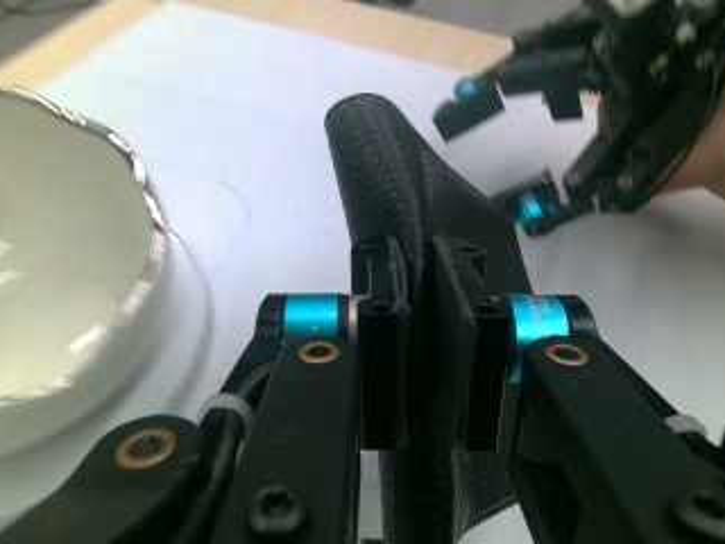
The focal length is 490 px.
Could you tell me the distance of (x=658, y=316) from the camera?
269 millimetres

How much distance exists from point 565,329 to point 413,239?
0.145 feet

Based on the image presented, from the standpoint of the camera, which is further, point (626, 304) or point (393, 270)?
point (626, 304)

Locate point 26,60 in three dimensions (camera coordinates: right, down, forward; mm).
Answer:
(-270, -170, 396)

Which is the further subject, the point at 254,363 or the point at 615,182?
the point at 615,182

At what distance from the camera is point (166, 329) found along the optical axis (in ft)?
0.750

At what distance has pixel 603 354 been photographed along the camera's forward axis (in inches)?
2.78

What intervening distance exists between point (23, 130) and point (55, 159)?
1.5 centimetres

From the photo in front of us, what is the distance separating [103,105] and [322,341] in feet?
1.157

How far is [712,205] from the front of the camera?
1.083 ft

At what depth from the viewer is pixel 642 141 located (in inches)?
7.93

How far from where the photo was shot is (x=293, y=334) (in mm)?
85

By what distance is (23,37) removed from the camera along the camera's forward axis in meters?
1.508

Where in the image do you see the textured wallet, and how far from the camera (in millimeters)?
[404, 191], 116 millimeters

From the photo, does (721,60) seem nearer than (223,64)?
Yes

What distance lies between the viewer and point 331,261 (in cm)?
27.8

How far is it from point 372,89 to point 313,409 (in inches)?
14.21

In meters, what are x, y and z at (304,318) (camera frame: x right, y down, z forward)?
(-0.010, 0.008, 0.086)

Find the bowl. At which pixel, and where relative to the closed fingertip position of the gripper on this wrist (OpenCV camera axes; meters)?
[5,259], offset (-0.182, -0.013, 0.123)
